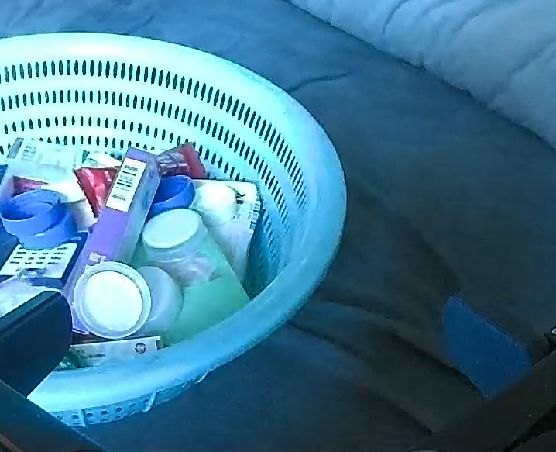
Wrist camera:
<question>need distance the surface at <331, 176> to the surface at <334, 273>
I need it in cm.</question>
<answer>Around 10.7 centimetres.</answer>
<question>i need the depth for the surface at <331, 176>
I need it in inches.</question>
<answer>Around 14.1 inches.</answer>
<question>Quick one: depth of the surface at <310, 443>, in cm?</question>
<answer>Around 33.5 centimetres.</answer>
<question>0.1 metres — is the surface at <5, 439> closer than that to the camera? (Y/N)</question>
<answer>Y.</answer>
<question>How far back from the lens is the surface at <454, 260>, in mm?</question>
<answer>Around 473 millimetres.</answer>
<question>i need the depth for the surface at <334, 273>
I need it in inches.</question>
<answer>Around 17.3 inches.</answer>
